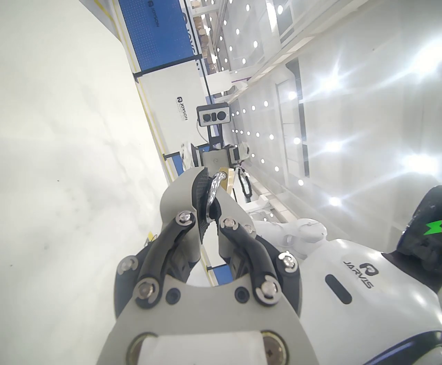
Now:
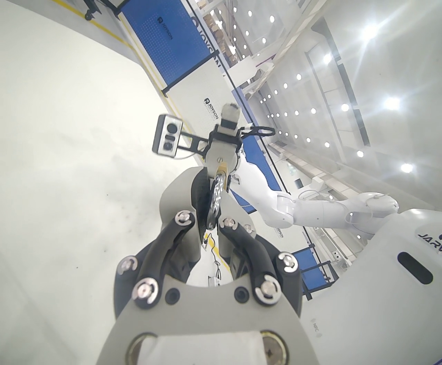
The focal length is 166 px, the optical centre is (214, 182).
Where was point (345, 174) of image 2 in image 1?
[286, 197]
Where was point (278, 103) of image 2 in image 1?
[244, 122]
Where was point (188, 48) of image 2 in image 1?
[172, 41]
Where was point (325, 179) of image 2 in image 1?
[270, 199]
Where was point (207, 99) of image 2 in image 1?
[180, 98]
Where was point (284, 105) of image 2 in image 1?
[249, 124]
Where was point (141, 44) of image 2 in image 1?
[123, 19]
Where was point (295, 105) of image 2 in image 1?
[258, 127]
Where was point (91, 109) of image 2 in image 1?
[58, 75]
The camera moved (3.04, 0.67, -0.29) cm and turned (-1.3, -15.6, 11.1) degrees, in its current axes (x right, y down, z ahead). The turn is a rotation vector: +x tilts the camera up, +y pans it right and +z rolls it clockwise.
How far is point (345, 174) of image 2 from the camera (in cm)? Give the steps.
Match in image 1: (286, 197)
Lens distortion: too large to triangulate
Depth ≈ 519.4 cm
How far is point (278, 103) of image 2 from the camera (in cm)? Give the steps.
Match in image 1: (244, 122)
Lens distortion: small
With the camera's turn undone = (244, 122) rotated by (1.3, 15.6, -11.1) degrees = (280, 103)
Disparity in x = 280 - 278 = 2 px, too small to triangulate
Depth ≈ 694.8 cm
